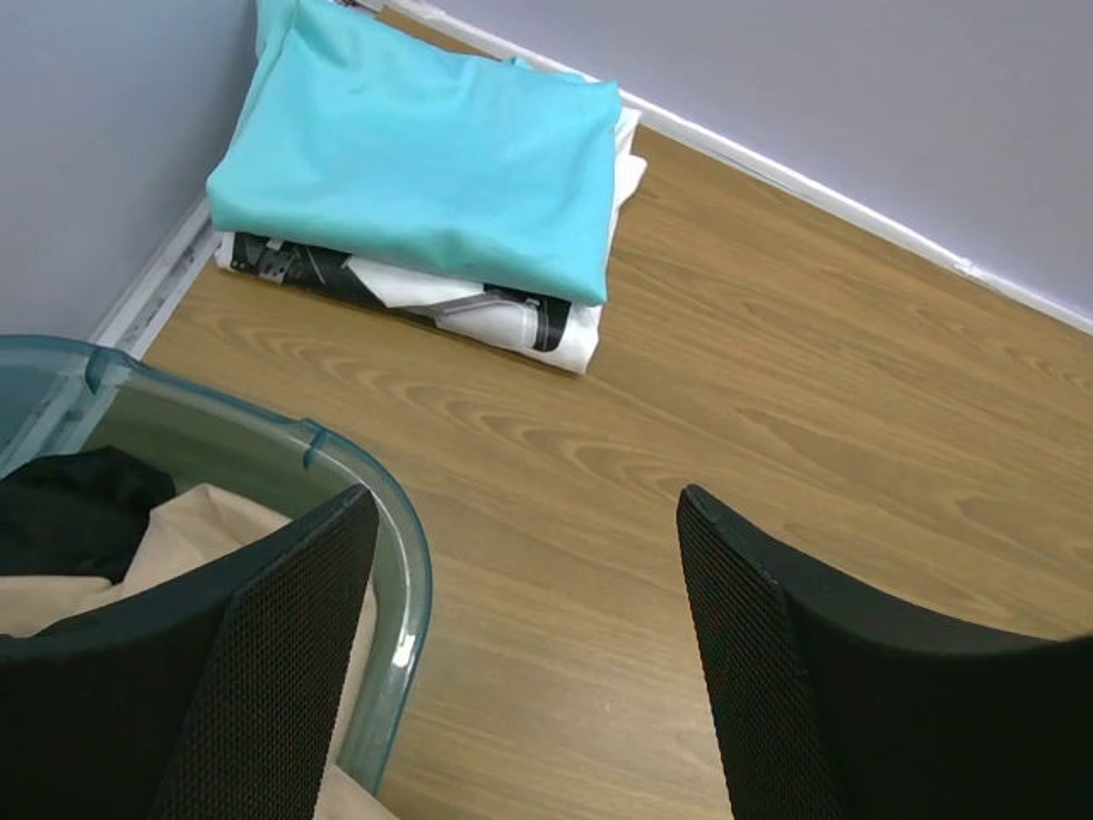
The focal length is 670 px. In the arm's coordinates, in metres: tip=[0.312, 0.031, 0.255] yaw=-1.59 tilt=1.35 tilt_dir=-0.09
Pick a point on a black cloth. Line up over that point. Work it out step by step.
Black cloth: at (74, 511)
Spot straight below the gripper: (430, 619)
Gap right in the image ≈ -0.153 m
Gap up in the image ≈ 0.041 m
Image right, in the arm's axes = (cos(yaw), sin(yaw)) = (cos(-1.59), sin(-1.59)) = (-0.019, -1.000)
Image up, in the arm's axes = (-sin(yaw), cos(yaw)) = (1.000, -0.019)
Move = gap right × image right + gap up × image up = -0.153 × (-0.019, -1.000) + 0.041 × (1.000, -0.019) = (0.044, 0.152) m
Target = tip + move = (0.312, 0.031) + (0.044, 0.152) = (0.356, 0.183) m
Length of the move = √(0.044² + 0.152²) = 0.158 m
Lined up before moving (within 0.02 m)? 0.158 ≥ 0.02, so no
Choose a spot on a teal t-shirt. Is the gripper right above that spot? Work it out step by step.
Teal t-shirt: at (393, 149)
Spot straight below the gripper: (430, 619)
Gap right in the image ≈ -0.044 m
Gap up in the image ≈ 0.276 m
Image right, in the arm's axes = (cos(yaw), sin(yaw)) = (cos(-1.59), sin(-1.59)) = (-0.019, -1.000)
Image up, in the arm's axes = (-sin(yaw), cos(yaw)) = (1.000, -0.019)
Move = gap right × image right + gap up × image up = -0.044 × (-0.019, -1.000) + 0.276 × (1.000, -0.019) = (0.277, 0.039) m
Target = tip + move = (0.312, 0.031) + (0.277, 0.039) = (0.589, 0.070) m
Length of the move = √(0.277² + 0.039²) = 0.280 m
Lined up (within 0.02 m)? 0.280 ≥ 0.02, so no
